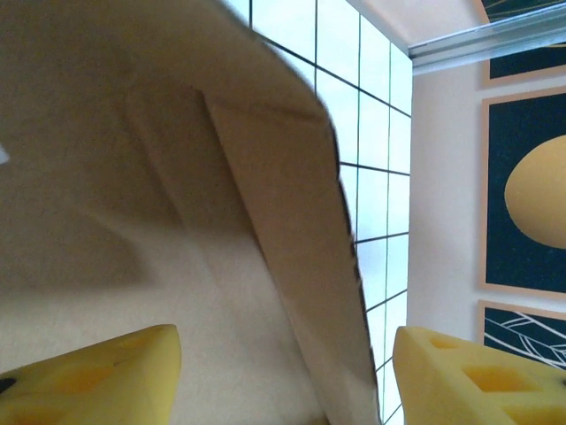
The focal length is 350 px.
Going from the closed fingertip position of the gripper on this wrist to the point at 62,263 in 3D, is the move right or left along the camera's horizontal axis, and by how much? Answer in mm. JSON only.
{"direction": "left", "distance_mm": 123}

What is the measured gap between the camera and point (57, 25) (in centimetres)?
18.7

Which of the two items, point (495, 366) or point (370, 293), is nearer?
point (495, 366)

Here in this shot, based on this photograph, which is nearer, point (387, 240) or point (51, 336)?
point (51, 336)

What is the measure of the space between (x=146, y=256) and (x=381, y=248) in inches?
14.87

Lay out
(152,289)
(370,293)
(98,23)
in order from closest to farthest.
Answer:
(98,23), (152,289), (370,293)

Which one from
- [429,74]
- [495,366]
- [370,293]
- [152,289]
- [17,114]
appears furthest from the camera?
[429,74]

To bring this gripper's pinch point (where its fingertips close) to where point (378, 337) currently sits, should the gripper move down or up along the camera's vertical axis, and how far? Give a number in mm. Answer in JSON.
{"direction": "down", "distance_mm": 152}

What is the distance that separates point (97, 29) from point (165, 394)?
20.8 centimetres

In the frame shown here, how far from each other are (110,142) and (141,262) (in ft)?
0.255

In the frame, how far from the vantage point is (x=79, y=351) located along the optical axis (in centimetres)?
7.5

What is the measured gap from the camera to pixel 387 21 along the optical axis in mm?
520

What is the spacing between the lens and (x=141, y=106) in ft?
0.736

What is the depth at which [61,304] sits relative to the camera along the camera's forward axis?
0.193m

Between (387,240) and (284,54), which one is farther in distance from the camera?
(387,240)

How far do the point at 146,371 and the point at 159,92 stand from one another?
0.666ft

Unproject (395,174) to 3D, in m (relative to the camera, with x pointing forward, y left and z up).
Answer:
(0.556, -0.182, 0.063)

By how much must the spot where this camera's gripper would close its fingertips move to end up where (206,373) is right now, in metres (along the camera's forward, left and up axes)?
(0.179, 0.060, -0.090)

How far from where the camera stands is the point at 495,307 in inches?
23.17

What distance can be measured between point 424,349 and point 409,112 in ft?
1.933

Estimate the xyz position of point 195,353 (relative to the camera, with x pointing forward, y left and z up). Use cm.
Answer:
(26.5, 6.5, -10.6)

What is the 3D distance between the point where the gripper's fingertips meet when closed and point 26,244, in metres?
0.160

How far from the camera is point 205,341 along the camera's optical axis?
0.890 feet

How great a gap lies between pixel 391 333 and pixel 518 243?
0.257 meters

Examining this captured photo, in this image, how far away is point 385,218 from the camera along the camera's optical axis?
531mm

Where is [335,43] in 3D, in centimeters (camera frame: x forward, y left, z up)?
(40.7, -6.4, 19.9)

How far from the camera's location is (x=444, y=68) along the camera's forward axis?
0.627 meters
